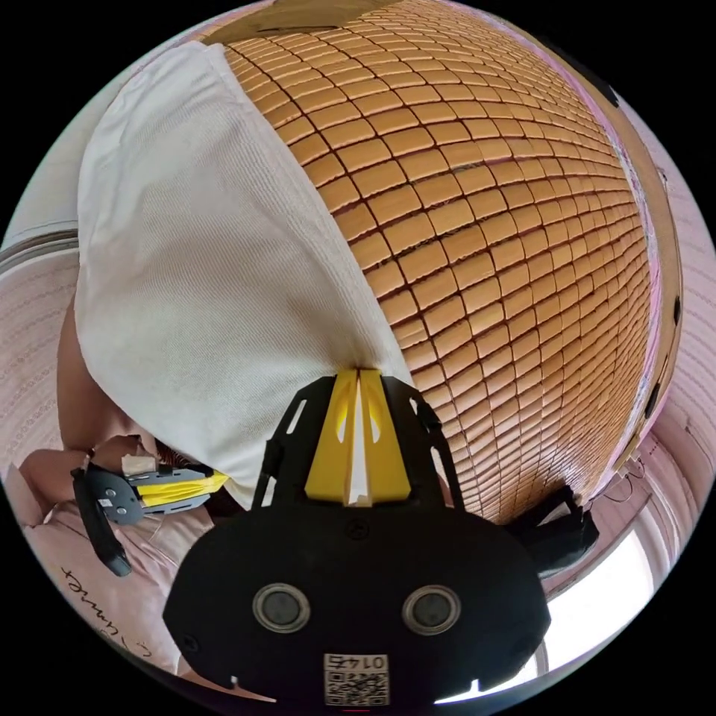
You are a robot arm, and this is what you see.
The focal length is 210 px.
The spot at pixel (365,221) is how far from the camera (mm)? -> 123 millimeters.
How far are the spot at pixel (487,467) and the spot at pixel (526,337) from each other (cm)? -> About 17 centimeters apart.
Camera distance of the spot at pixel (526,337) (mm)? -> 165 millimeters.
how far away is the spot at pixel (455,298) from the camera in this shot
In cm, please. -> 15 centimeters.
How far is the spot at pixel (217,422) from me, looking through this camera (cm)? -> 17 centimeters from the camera.
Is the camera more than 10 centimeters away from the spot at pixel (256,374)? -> yes
